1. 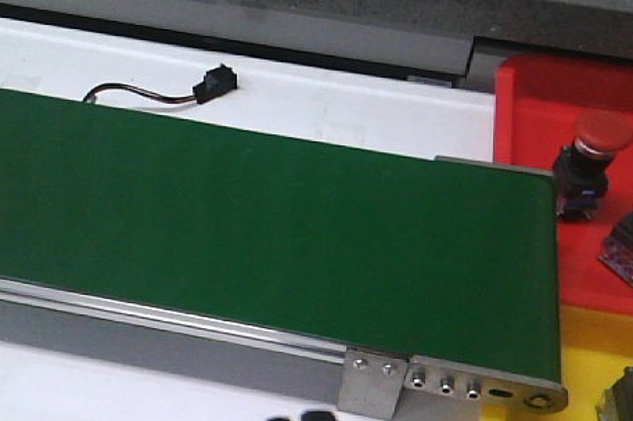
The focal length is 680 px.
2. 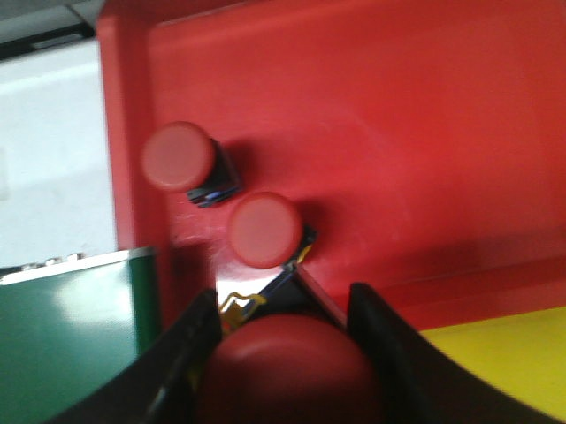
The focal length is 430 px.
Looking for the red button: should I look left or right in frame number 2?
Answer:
Left
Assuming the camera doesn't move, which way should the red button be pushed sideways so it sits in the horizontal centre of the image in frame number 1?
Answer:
Left
